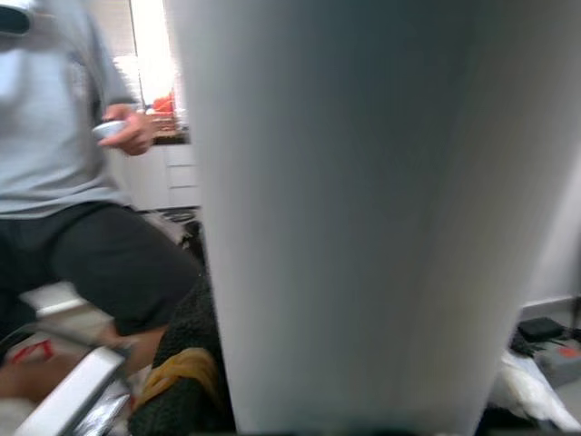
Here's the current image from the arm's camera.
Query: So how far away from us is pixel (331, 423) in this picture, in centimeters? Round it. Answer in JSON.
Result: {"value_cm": 7}
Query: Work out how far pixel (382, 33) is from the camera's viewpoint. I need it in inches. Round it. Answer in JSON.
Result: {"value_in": 2}
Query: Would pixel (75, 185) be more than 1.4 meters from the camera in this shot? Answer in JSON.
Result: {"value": false}
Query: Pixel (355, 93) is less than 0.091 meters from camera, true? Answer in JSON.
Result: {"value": true}
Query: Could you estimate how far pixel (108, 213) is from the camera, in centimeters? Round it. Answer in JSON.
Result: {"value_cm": 85}
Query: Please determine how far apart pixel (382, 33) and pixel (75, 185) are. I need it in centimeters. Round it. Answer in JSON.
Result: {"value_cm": 95}
